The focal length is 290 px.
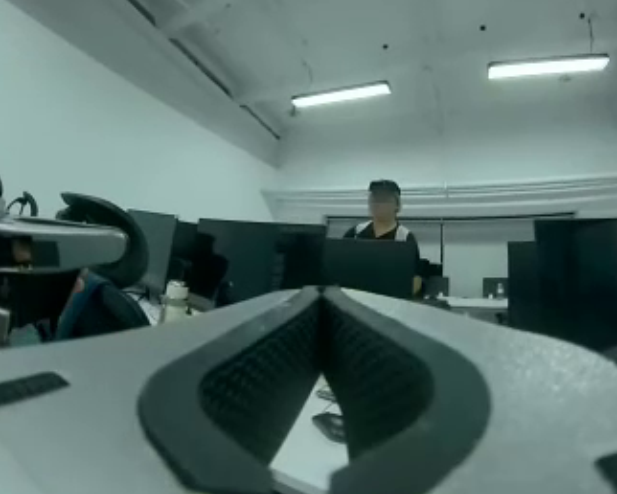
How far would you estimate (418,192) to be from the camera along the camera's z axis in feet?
11.641

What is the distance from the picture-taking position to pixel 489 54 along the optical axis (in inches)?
89.82

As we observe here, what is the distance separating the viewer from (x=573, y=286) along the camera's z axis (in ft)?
1.723

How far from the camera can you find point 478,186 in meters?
3.110

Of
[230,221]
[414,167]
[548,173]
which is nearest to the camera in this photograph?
[230,221]

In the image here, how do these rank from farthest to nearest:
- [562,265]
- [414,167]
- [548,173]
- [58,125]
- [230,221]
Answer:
1. [414,167]
2. [548,173]
3. [58,125]
4. [230,221]
5. [562,265]

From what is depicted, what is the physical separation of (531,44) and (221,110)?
160.94 inches

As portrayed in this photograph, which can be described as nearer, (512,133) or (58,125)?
(58,125)

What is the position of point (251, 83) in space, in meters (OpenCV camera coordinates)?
(-0.876, -2.364, 3.745)

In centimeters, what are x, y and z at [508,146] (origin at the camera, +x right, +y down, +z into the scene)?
(253.0, -110.9, 301.4)

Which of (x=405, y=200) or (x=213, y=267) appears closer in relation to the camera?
(x=213, y=267)

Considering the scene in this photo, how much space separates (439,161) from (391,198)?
2.328 metres

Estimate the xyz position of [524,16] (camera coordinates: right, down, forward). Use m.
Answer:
(2.116, -2.033, 1.738)

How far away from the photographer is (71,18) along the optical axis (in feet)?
5.916

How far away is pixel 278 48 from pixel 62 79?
2.430 metres

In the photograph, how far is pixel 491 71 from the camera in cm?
198.5

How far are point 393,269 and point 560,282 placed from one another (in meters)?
0.666

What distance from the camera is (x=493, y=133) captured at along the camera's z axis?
3.100m

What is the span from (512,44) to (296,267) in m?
3.259

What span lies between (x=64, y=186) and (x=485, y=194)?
453.4cm

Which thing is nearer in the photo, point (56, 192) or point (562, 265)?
point (562, 265)

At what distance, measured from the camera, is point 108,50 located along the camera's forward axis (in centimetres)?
223.1

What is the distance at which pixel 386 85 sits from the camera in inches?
99.50
